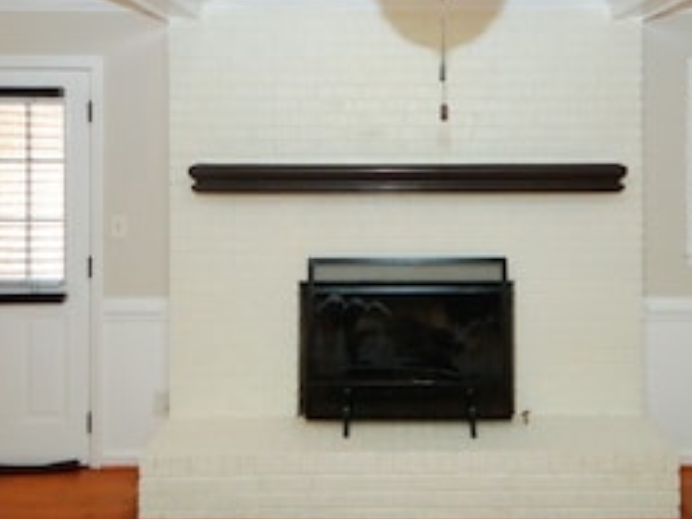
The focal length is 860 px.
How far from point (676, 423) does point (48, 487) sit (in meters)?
3.06

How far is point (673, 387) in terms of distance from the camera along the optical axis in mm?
4180

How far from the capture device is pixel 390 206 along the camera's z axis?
13.7 ft

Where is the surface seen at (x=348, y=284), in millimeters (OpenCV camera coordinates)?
(26, 116, 4029)

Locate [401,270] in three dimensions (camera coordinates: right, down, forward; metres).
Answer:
(0.28, 0.05, 4.14)

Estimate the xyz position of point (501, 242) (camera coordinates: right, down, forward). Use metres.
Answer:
(0.77, -0.08, 4.14)

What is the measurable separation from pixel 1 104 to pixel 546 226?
2.74 meters

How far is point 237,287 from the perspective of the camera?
4247 millimetres

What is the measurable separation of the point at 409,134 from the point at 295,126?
0.56 meters

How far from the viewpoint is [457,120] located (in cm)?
414

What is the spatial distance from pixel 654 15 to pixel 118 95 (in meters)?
2.63

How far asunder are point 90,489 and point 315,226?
5.30ft

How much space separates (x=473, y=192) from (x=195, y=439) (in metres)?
1.72

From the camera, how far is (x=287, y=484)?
12.0ft

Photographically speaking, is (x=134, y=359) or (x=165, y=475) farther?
(x=134, y=359)

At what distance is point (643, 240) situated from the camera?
4.15 m

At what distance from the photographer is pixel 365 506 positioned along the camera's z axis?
3620mm

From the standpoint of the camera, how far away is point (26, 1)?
4261 millimetres

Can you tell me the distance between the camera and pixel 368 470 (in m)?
3.65
